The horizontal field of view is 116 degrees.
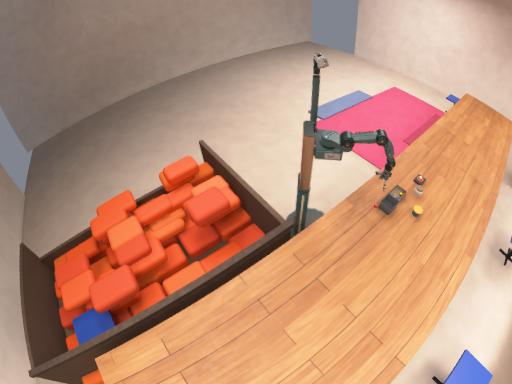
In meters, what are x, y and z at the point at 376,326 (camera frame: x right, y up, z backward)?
(0.776, -0.866, -1.339)

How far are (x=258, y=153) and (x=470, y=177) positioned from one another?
2946 mm

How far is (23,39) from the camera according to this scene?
3252mm

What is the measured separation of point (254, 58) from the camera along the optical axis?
7.07 metres

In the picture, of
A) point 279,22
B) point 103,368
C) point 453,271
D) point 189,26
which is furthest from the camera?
point 279,22

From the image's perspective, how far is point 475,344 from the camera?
1.58m

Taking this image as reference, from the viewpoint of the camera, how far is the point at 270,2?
6597 millimetres

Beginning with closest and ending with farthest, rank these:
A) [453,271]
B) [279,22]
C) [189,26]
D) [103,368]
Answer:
1. [103,368]
2. [453,271]
3. [189,26]
4. [279,22]

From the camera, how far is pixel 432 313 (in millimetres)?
1316

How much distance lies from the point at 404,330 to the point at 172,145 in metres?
4.11

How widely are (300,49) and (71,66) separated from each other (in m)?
7.04

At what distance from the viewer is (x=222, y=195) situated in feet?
7.49

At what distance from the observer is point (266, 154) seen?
3.77 metres

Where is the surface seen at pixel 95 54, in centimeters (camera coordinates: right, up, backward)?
(-398.9, 341.7, -473.9)

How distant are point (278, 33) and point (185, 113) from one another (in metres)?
5.22

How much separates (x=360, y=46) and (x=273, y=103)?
15.180 ft

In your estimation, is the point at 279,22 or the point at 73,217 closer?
the point at 73,217

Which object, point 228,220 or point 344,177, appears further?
point 344,177

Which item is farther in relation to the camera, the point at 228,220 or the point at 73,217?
the point at 73,217

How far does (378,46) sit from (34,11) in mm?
9352

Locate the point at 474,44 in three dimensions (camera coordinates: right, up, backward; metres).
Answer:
(5.368, 3.624, -3.770)

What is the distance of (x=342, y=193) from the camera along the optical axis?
314.8 centimetres

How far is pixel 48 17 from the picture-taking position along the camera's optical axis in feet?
11.08
